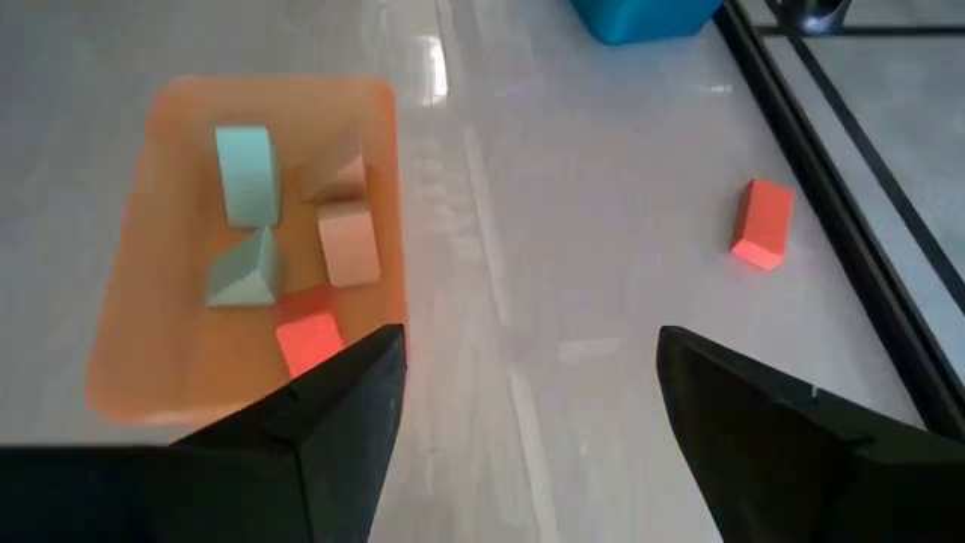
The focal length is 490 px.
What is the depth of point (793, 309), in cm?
31.9
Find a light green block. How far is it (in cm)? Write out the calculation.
Position in the image: (246, 151)
Endpoints: (221, 179), (276, 172)
Size in the image = sqrt((276 - 221)**2 + (179 - 172)**2) = 55 px
True size ~ 3.2 cm
Distance from the camera = focal length * true size / size in the image = 490 * 3.2 / 55 = 28.5 cm
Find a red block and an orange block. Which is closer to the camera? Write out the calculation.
Red block: pixel (306, 332), depth ~ 24.9 cm
Orange block: pixel (762, 231), depth ~ 32.7 cm
Compare the depths: 24.9 < 32.7
Closer: red block
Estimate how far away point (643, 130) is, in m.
0.380
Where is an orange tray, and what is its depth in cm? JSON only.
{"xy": [186, 356], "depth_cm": 26.1}
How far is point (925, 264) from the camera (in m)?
1.393
